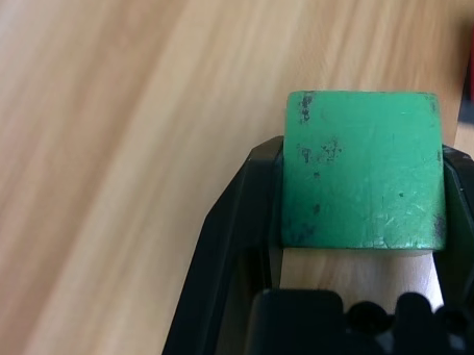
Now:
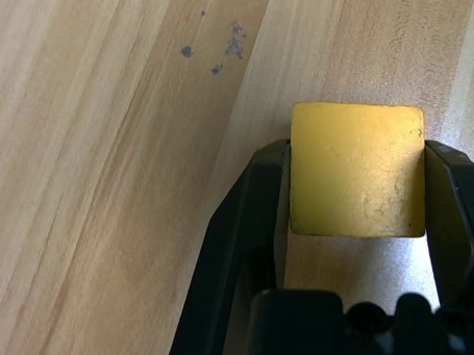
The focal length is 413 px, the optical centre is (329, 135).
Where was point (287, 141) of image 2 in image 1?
on the gripper
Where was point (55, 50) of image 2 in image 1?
hidden
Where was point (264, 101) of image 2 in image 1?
hidden
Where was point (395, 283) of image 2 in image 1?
out of view
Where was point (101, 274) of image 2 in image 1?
out of view
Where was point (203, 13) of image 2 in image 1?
hidden
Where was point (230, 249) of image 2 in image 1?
on the gripper
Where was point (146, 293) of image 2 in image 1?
out of view
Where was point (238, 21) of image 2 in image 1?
hidden
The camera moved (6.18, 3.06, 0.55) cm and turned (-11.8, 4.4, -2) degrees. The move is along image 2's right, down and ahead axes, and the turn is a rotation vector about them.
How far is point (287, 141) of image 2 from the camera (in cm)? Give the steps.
In image 1: it moves with the camera, so can't triangulate
Estimated depth: about 12.0 cm
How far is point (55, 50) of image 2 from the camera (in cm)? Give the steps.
In image 1: hidden, so can't triangulate
Estimated depth: about 16.2 cm
